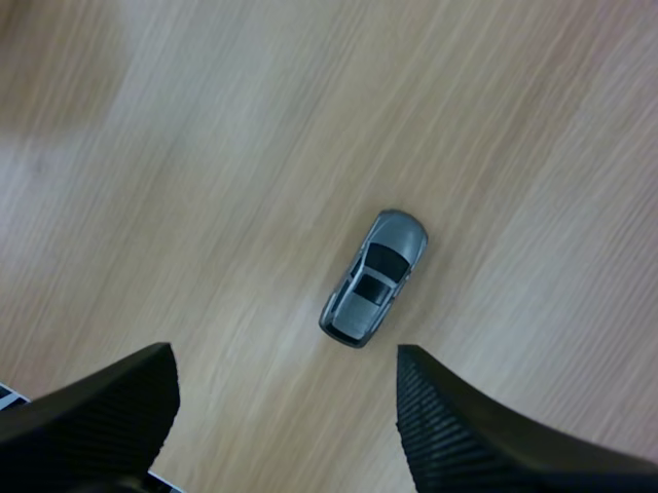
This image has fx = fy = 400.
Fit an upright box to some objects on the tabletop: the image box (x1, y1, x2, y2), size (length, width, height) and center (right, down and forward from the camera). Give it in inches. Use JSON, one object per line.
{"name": "gray toy car", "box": [319, 210, 428, 347], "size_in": [2.6, 1.0, 0.8], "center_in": [0.8, 0.6, 7.4]}

